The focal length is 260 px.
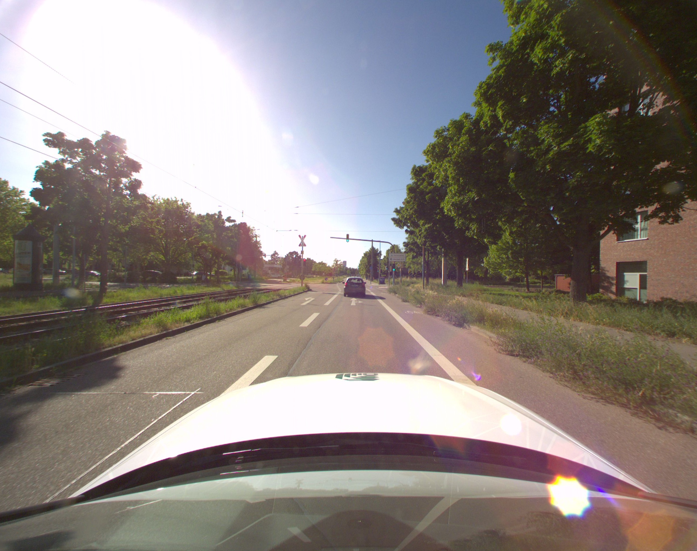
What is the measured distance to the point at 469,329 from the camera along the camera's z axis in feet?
24.2

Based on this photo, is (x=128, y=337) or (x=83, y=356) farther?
(x=128, y=337)

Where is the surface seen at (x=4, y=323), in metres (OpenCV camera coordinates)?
(-11.61, 1.63, 8.69)

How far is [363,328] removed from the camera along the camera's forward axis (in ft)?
25.6

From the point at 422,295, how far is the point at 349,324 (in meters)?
6.89

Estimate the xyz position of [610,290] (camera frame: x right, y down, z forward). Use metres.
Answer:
(21.54, 1.42, 21.89)

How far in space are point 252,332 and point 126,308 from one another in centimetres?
1018

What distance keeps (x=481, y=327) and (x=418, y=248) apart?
75.1ft

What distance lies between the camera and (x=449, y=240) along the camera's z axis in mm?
18558

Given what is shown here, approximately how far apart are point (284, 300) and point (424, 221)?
554 inches

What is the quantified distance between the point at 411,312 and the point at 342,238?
1863cm

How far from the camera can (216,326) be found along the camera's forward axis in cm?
789

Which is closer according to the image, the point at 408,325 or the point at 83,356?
the point at 83,356

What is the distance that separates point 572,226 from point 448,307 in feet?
25.3

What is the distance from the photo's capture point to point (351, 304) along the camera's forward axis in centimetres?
1426

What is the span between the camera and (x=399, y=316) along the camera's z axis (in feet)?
33.0

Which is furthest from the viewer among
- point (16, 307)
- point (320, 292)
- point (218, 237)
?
point (218, 237)

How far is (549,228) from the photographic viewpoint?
10.6 meters

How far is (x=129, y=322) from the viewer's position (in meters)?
6.42

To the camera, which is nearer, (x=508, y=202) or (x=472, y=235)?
(x=508, y=202)

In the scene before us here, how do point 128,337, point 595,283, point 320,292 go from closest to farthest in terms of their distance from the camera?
point 128,337
point 320,292
point 595,283

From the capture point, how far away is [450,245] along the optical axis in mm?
19711

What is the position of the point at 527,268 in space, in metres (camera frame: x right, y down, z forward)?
(20.14, -0.65, 30.21)
